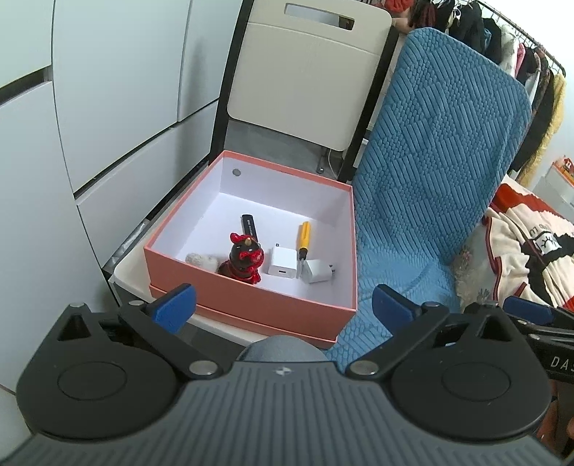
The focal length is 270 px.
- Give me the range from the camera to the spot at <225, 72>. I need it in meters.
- 0.585 meters
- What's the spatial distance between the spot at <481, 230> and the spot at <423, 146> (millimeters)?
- 307 millimeters
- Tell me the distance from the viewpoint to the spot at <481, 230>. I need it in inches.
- 24.9 inches
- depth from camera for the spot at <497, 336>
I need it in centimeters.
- 7.0 centimeters
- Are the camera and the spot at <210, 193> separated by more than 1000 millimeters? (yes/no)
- no
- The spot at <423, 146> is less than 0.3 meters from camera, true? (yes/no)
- no
